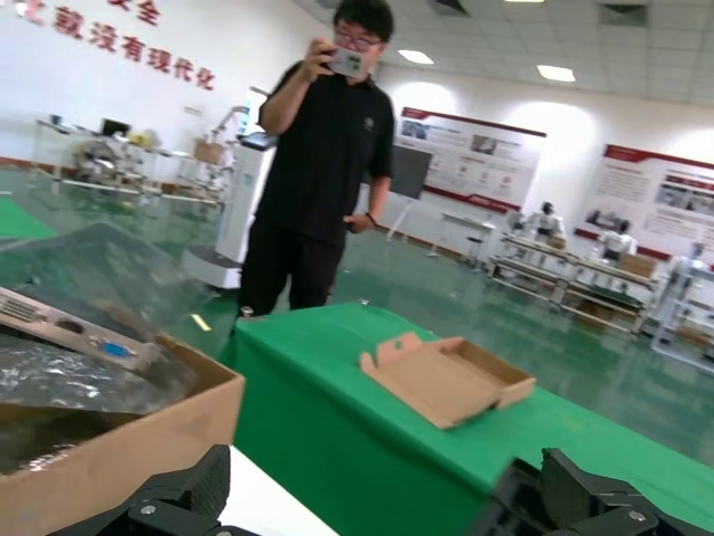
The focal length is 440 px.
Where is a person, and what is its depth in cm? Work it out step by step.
Location: (318, 166)
Edge pixels: (274, 154), (392, 167)
Span in the image = √((392 − 274)² + (167 − 154)²) = 119 px
Actual span ≈ 48.2 cm
Depth = focal length × actual span ÷ span in the image = 440 × 48.2 ÷ 119 = 178.2 cm
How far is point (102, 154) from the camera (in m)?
5.245
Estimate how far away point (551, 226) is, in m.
6.711
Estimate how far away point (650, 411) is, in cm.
352.7
